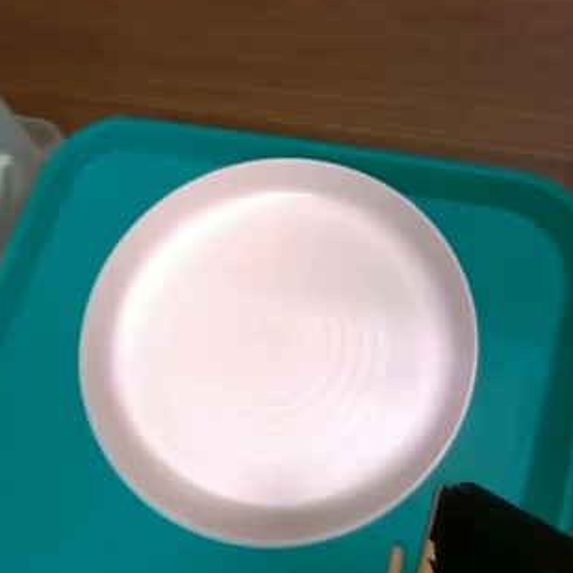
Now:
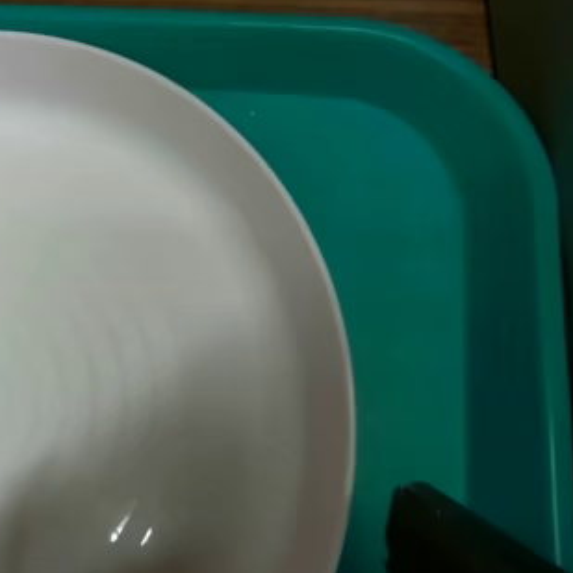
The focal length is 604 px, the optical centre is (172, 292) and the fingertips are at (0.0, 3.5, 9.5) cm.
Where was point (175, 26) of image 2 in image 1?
[404, 164]
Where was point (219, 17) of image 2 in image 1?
[434, 161]
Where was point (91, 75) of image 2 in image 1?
[352, 185]
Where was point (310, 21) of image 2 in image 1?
[487, 168]
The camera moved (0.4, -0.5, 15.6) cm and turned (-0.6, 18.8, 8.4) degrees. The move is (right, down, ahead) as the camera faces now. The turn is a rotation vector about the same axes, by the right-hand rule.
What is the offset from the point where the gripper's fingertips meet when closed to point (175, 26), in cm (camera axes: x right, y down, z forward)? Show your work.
In image 1: (404, 164)
Lens distortion: small
With the camera's turn undone = (404, 164) rotated by (0.6, -18.8, -8.4) degrees = (176, 149)
Disparity in y = 149 - 26 = 123 px
Pixels from centre = 149 - 292 = -143 px
Depth = (focal length × move down - pixels from centre × move ahead) / disparity = (604 × (-0.5) - (-143) × 15.6) / 123 = (-302 - (-2230.8)) / 123 = 1928.8 / 123 = 15.7 cm
Right of the camera = (x - centre x) × depth / focal length = (175 - 172) × 15.7 / 604 = 0.1 cm
Down from the camera = (y - centre y) × depth / focal length = (26 - 292) × 15.7 / 604 = -6.9 cm
From the fingertips = (right, down, depth) - fingertips = (0.1, -6.9, 15.7) - (0.0, 3.5, 9.5) = (0.1, -10.4, 6.2) cm
Between the fingers? no
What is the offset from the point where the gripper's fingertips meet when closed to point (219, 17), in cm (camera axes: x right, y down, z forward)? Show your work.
In image 1: (434, 161)
Lens distortion: small
With the camera's turn undone = (434, 161) rotated by (0.6, -18.8, -8.4) degrees = (202, 144)
Disparity in y = 144 - 17 = 127 px
Pixels from centre = 144 - 292 = -148 px
Depth = (focal length × move down - pixels from centre × move ahead) / disparity = (604 × (-0.5) - (-148) × 15.6) / 127 = (-302 - (-2308.8)) / 127 = 2006.8 / 127 = 15.8 cm
Right of the camera = (x - centre x) × depth / focal length = (219 - 172) × 15.8 / 604 = 1.2 cm
Down from the camera = (y - centre y) × depth / focal length = (17 - 292) × 15.8 / 604 = -7.2 cm
From the fingertips = (right, down, depth) - fingertips = (1.2, -7.2, 15.8) - (0.0, 3.5, 9.5) = (1.2, -10.7, 6.3) cm
Between the fingers? no
